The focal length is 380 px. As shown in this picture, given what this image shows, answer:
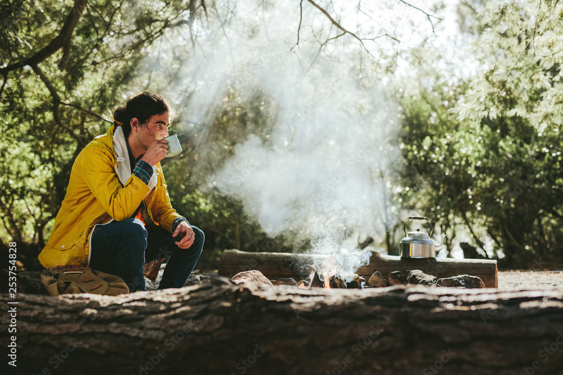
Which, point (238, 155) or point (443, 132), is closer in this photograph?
point (238, 155)

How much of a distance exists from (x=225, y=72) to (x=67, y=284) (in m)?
5.84

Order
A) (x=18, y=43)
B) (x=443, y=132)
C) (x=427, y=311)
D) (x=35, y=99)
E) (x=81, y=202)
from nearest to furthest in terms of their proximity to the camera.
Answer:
(x=427, y=311)
(x=81, y=202)
(x=18, y=43)
(x=35, y=99)
(x=443, y=132)

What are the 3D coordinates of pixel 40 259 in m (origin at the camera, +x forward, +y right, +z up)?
(2.34, -1.47, -0.44)

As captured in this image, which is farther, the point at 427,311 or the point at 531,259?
the point at 531,259

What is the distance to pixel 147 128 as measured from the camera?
8.60ft

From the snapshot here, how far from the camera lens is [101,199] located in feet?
7.62

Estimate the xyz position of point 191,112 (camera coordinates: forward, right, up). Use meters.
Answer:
(7.11, -1.67, 1.40)

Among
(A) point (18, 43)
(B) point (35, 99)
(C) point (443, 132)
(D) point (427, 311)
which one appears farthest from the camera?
(C) point (443, 132)

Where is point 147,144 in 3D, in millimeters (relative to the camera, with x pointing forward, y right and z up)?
(2660, -931, 297)

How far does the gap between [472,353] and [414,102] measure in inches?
394

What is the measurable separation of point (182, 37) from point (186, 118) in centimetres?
138

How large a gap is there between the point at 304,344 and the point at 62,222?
5.86 feet

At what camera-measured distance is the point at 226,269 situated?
4465 mm

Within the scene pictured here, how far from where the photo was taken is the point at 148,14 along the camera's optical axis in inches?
223

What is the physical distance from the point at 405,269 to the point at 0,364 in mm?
3608

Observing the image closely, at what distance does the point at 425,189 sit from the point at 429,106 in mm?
2619

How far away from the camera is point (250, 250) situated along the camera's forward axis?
28.8ft

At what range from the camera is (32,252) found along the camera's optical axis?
7.39m

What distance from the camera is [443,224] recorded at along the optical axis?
8.77 metres

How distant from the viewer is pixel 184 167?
7.51 m

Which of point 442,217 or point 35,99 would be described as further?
point 442,217

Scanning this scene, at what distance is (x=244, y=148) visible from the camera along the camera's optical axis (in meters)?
7.57
